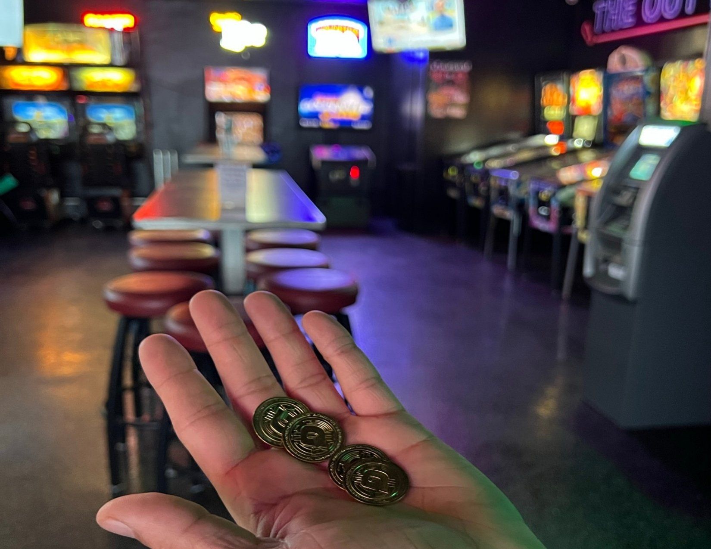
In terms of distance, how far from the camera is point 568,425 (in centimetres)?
283

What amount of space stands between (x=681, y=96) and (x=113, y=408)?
14.8ft

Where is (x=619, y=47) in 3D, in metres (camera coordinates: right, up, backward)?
(2.52, 2.16, -5.83)

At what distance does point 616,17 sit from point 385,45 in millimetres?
2398

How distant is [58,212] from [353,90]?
402cm

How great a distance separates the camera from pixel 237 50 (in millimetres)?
6992

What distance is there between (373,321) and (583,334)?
141 centimetres

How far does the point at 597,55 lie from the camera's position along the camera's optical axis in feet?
21.2

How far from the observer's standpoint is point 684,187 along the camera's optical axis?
2.55 meters

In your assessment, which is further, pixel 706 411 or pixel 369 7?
pixel 369 7

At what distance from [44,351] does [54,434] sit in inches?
43.0

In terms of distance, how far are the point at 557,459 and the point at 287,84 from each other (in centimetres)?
659

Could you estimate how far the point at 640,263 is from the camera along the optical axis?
2.61 metres

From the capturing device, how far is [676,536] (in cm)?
204

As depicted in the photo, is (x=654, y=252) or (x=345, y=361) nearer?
(x=345, y=361)

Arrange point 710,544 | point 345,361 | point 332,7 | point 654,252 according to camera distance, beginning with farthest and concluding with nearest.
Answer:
1. point 332,7
2. point 654,252
3. point 710,544
4. point 345,361

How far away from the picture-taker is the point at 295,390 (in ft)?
3.78

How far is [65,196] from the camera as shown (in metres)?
7.87

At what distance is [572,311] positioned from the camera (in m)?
4.59

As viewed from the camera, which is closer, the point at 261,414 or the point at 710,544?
the point at 261,414

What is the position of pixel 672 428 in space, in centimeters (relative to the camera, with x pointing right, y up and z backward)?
(145, -71, -280)

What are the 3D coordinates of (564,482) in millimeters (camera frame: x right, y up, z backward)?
(807, -801, -2359)

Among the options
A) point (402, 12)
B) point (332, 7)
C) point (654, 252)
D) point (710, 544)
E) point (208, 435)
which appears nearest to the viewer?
point (208, 435)
